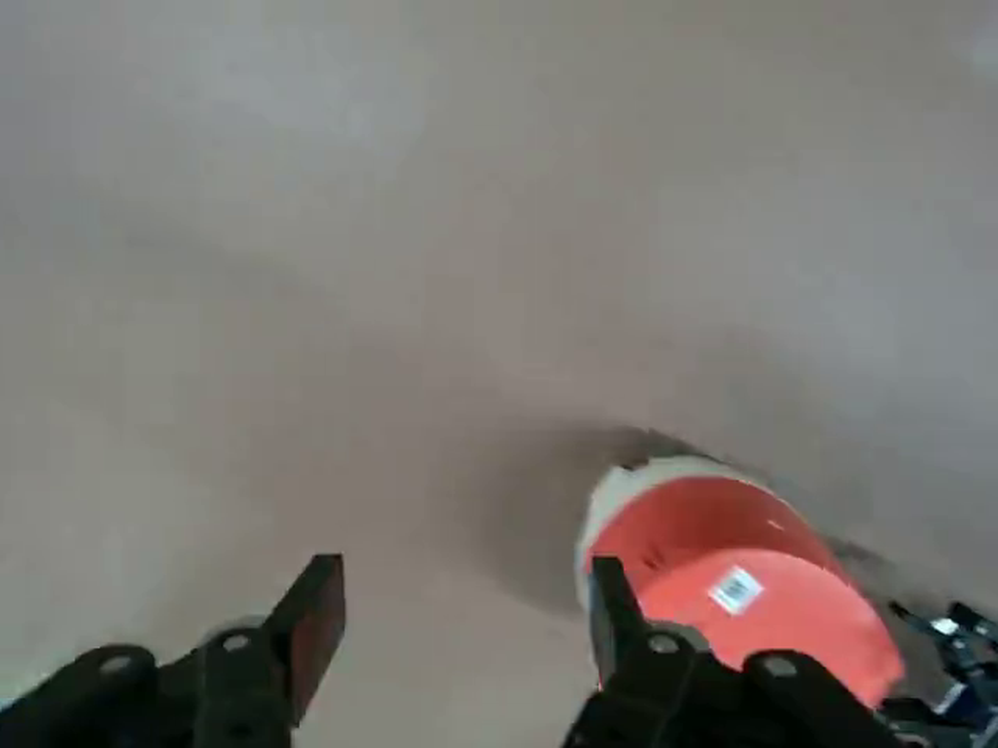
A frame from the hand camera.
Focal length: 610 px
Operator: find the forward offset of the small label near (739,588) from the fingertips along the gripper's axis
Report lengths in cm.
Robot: 20.3 cm
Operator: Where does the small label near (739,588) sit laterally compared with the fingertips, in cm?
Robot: right: 15.0 cm
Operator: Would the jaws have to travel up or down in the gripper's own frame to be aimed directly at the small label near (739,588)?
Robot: down
